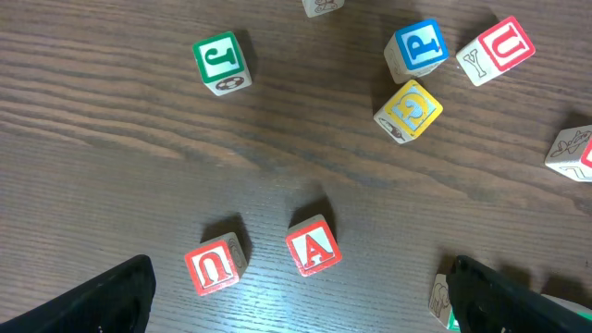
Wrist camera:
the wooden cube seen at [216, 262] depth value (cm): 20
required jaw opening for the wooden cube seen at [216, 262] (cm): 4
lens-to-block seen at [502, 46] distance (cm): 20
